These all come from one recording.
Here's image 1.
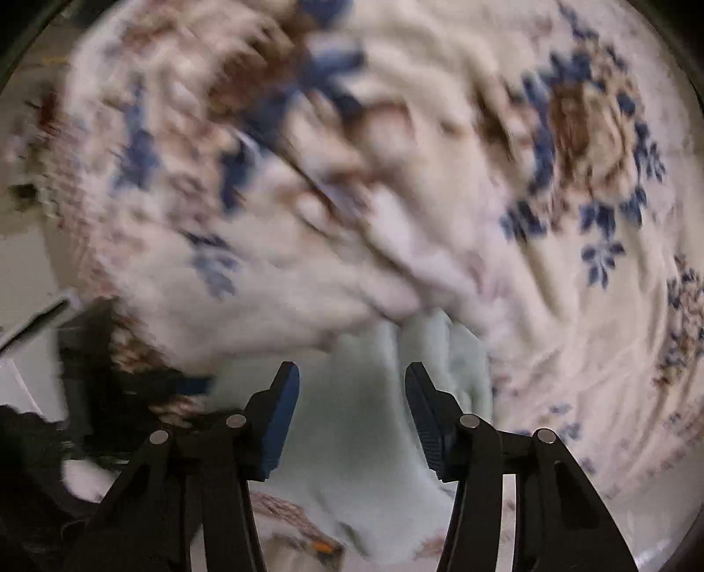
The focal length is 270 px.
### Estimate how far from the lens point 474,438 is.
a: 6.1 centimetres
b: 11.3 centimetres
a

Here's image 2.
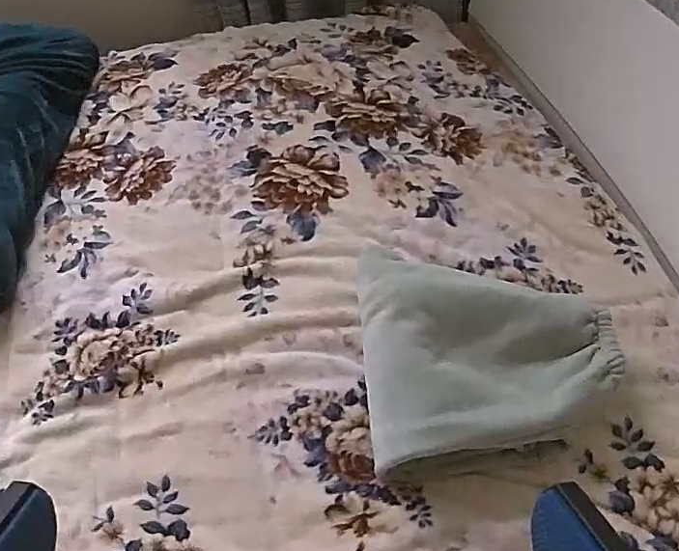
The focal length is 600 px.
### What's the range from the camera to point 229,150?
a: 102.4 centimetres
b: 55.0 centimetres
a

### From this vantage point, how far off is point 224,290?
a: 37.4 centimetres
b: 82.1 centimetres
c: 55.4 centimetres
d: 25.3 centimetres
b

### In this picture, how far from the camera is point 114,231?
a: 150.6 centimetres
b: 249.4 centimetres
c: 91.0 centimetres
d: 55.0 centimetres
c

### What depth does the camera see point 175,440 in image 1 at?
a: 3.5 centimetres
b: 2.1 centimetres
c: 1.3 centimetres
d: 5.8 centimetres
d

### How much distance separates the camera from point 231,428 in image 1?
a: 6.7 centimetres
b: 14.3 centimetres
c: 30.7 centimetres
a

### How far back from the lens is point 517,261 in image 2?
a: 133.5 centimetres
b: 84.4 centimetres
b

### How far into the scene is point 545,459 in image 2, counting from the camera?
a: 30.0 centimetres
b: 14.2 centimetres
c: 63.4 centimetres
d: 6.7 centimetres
c

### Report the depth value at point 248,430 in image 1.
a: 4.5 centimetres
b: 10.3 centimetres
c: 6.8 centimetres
c

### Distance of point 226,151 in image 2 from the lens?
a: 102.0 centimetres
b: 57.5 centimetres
a

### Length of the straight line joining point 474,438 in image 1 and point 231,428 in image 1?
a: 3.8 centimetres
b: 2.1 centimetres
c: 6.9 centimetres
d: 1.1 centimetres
c

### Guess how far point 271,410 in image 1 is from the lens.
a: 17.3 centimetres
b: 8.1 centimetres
b

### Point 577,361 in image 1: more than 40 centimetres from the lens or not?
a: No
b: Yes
a

